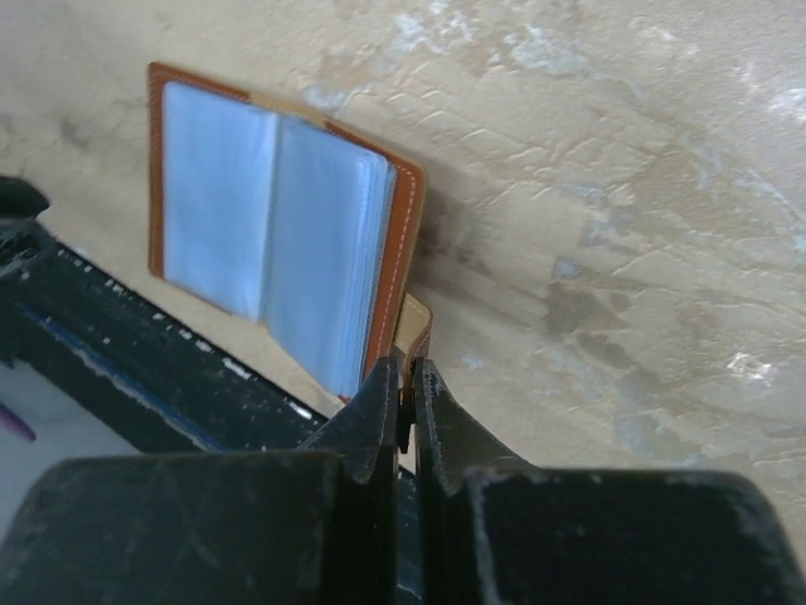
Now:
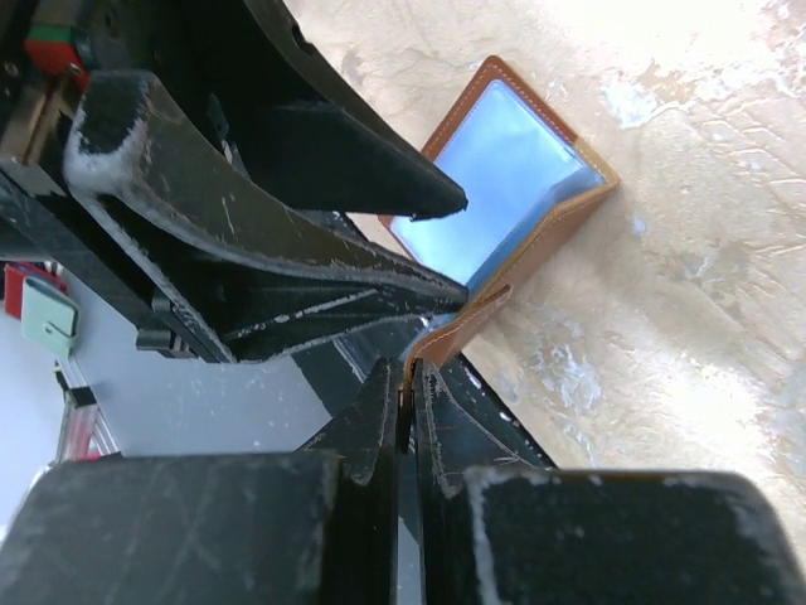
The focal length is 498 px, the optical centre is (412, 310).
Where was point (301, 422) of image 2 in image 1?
hidden
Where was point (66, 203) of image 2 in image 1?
moved
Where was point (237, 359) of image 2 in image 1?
moved
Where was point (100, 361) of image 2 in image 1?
out of view
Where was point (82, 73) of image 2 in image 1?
out of view
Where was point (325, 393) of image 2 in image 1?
hidden
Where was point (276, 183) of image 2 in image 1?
out of view
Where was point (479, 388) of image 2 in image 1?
[311, 418]
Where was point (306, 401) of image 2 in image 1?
hidden
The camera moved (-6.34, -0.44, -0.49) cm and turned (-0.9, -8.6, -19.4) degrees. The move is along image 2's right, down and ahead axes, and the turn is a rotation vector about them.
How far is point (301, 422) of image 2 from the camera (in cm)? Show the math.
In image 1: hidden, so can't triangulate
Depth ≈ 36.1 cm
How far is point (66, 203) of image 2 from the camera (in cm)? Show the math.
In image 1: it moved, so can't triangulate
Depth ≈ 8.9 cm
